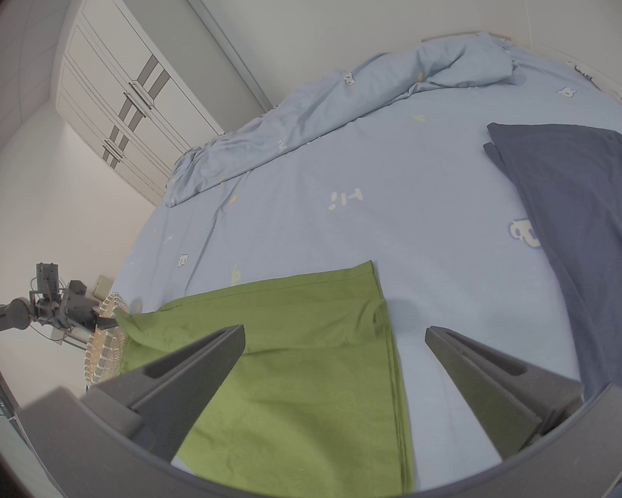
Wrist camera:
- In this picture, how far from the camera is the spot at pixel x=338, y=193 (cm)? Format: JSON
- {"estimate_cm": 28.3}
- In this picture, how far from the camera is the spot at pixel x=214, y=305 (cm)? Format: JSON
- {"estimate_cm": 28.5}
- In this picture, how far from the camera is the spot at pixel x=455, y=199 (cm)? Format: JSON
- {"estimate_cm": 18.2}
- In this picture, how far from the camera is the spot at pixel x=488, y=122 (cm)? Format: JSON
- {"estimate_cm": 20.3}
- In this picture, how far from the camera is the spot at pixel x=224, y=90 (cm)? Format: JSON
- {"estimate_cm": 100.0}
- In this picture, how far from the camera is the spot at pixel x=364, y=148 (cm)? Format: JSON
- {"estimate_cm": 31.3}
